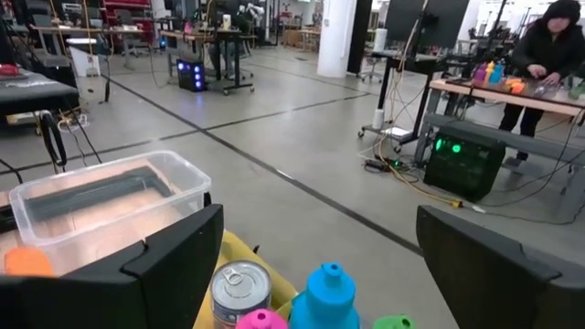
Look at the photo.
Prompt: Does reaching the blue bottle seen at (x=324, y=311) mean moving the hand left or right? Answer in JSON.
Response: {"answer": "right"}

Prompt: Tell me the along-axis distance from the gripper's tips to the blue bottle seen at (x=324, y=311). Give it in cm. Roughly is fine. Answer in JSON.
Response: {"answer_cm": 12}

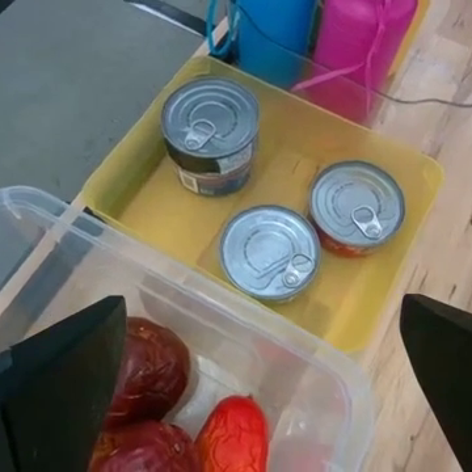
Prompt: Does reaching the pink bottle seen at (x=366, y=25) mean moving the hand left or right? Answer in JSON.
Response: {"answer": "right"}

Prompt: Tell me the along-axis distance from the gripper's tips to the fruit seen at (x=232, y=441). Give it in cm. Roughly is fine. Answer in JSON.
Response: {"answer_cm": 12}

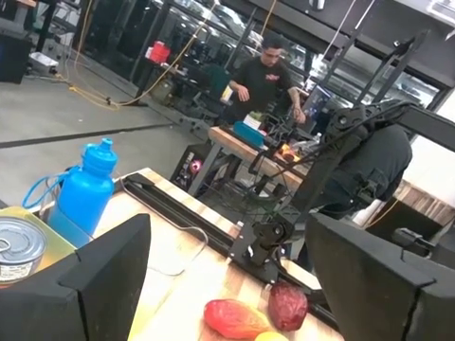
Prompt: Does reaching the red fruit seen at (x=233, y=318) mean moving the hand left or right? Answer in JSON.
Response: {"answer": "right"}

Prompt: Tell me the along-axis distance from the gripper's tips to the can seen at (x=6, y=245). Give it in cm. Roughly is fine. Answer in JSON.
Response: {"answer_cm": 22}

